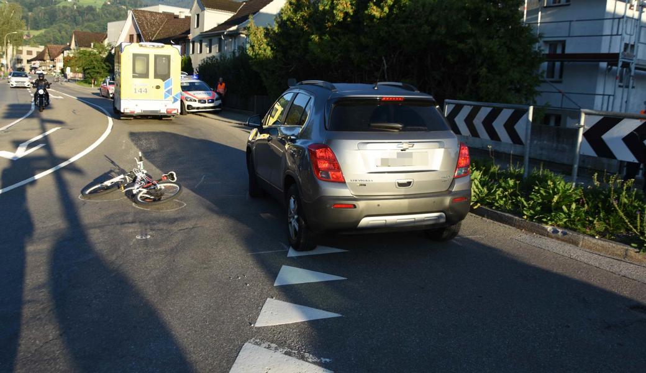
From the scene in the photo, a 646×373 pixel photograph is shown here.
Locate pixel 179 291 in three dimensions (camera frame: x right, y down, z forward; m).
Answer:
(-1.25, 0.92, 4.99)

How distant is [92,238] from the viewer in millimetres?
6582

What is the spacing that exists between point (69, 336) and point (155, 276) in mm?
1288

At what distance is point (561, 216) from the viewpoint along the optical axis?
23.1 ft

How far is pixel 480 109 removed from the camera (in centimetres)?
988

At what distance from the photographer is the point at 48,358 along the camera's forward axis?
377 cm

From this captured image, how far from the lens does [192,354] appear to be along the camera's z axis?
3852 mm

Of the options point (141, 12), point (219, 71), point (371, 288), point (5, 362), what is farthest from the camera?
point (141, 12)

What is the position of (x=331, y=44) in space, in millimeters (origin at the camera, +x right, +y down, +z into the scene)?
(285, -4816, 19469)

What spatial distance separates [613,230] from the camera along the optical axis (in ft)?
22.0

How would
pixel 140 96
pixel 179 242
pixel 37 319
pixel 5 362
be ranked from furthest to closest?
pixel 140 96
pixel 179 242
pixel 37 319
pixel 5 362

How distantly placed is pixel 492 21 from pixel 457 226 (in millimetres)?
9293

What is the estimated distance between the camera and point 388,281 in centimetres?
536

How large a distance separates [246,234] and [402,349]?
11.0 feet

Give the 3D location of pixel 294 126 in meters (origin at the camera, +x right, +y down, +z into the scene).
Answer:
(-0.34, -0.70, 6.72)

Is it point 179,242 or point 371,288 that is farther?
point 179,242

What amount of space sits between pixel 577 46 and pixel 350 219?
2229 cm

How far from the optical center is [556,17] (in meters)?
25.2

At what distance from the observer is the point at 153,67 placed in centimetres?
2205

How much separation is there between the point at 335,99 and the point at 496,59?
30.1 feet

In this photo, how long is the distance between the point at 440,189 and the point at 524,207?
230 centimetres

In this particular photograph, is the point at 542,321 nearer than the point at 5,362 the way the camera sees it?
No

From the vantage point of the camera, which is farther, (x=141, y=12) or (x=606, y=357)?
(x=141, y=12)
